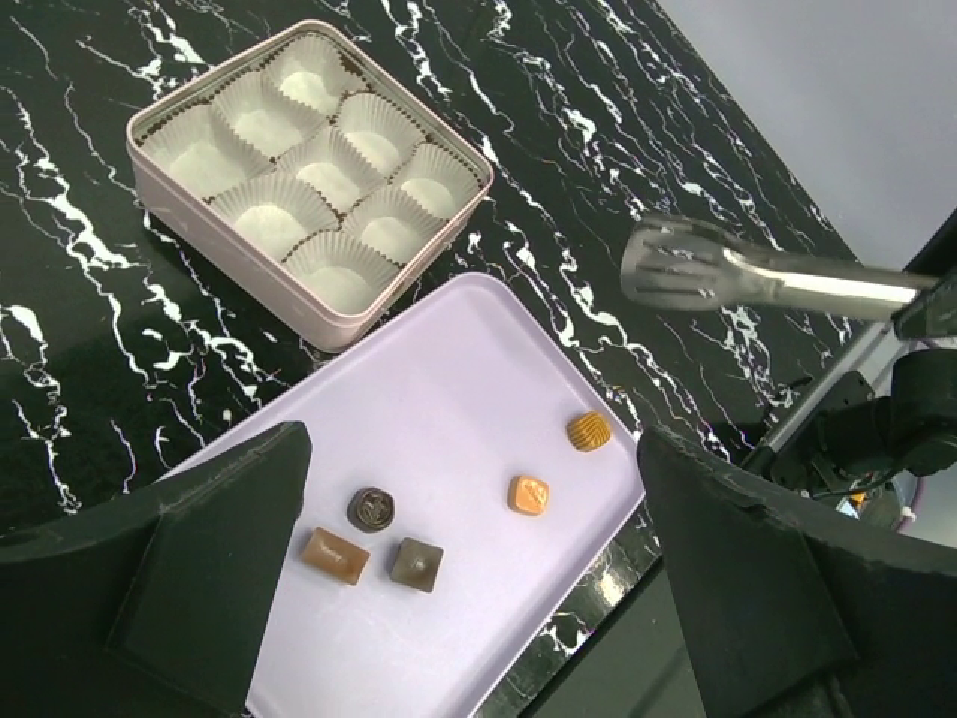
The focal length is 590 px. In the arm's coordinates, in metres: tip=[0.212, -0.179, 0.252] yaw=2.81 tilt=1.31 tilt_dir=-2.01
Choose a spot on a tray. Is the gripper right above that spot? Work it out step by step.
Tray: pixel (453, 403)
Spot straight below the gripper: (329, 540)
Offset right in the image ≈ 0.079 m
Offset up in the image ≈ 0.102 m
Image right, in the arm's axes = (cos(yaw), sin(yaw)) = (cos(2.81), sin(2.81)) = (-0.946, 0.326)
Image up, in the arm's axes = (-sin(yaw), cos(yaw)) = (-0.326, -0.946)
Move = offset right · image right + offset up · image up = 0.079 · (-0.946, 0.326) + 0.102 · (-0.326, -0.946) = (-0.108, -0.071) m
Target = tip + move = (0.212, -0.179) + (-0.108, -0.071) = (0.104, -0.250) m
Distance to move = √((-0.108)² + (-0.071)²) = 0.129 m
Lined up (within 0.02 m)? 0.129 ≥ 0.02, so no
